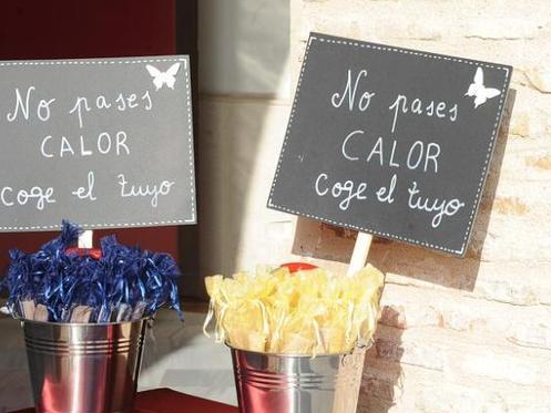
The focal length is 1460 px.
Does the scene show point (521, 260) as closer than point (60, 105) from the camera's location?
Yes

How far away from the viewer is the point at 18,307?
93.9 inches

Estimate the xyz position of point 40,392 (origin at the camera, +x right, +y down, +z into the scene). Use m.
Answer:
(-0.38, 0.30, 2.39)

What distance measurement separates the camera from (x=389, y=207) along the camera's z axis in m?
2.34

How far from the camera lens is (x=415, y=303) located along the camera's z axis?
2.44 m

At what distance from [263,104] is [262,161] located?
25 cm

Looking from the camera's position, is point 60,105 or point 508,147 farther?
point 60,105

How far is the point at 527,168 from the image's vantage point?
7.48 ft

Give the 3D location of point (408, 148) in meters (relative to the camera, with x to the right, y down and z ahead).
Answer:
(0.21, -0.09, 2.32)

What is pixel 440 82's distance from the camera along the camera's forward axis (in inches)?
90.3

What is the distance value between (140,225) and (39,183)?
0.66 feet

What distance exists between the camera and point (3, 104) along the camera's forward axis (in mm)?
2708

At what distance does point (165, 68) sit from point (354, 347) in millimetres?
806

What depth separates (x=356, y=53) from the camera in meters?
2.39

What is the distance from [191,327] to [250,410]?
412 cm

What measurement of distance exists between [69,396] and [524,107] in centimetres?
86

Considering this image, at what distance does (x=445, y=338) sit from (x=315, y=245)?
1.00ft

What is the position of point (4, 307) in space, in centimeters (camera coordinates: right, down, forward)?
(-45, 17, 244)

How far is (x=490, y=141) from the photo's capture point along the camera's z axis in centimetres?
223

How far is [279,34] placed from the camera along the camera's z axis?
254 inches
